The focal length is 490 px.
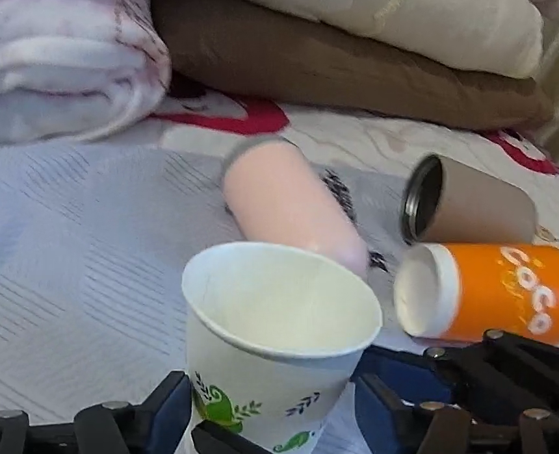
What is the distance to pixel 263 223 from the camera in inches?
10.99

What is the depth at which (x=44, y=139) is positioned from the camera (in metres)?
0.340

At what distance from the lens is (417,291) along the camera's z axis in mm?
292

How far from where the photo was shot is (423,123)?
2.093 ft

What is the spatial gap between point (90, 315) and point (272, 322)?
0.118 metres

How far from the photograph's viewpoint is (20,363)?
19.7 cm

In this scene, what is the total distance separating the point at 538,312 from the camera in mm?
275

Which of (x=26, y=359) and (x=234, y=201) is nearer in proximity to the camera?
(x=26, y=359)

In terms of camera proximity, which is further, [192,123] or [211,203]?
[192,123]

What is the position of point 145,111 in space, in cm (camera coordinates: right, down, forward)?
(-10.7, -9.6, 37.7)

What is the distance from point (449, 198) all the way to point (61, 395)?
0.919ft

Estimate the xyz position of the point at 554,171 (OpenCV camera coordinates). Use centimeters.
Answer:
(45.6, -10.1, 71.4)

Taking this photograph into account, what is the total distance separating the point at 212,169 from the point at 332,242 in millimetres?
137

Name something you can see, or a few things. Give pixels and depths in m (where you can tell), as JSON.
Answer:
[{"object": "orange cup", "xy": [511, 292], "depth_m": 0.271}, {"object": "pink bottle", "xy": [293, 201], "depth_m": 0.279}, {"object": "paper cup", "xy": [273, 351]}, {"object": "brown tumbler", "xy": [478, 201], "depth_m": 0.341}]

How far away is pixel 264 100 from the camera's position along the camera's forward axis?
21.46 inches

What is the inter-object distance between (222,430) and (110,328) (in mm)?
127

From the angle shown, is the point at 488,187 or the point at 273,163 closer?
the point at 273,163

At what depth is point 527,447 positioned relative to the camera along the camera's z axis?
0.076 metres
